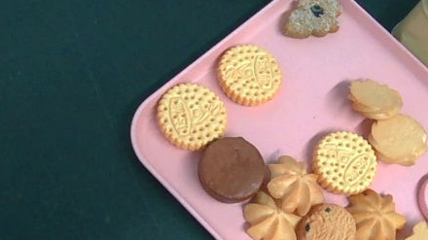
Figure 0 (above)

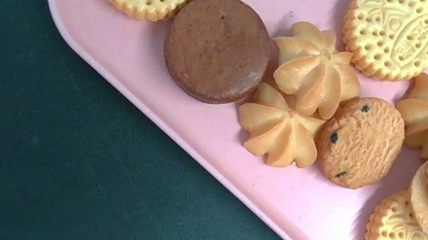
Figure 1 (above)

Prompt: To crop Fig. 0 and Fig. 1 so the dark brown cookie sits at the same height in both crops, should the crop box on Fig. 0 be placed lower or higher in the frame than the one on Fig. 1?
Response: Lower.

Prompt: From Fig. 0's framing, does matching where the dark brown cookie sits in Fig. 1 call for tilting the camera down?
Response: Yes.

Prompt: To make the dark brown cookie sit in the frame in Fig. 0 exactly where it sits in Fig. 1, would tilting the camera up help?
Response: No.

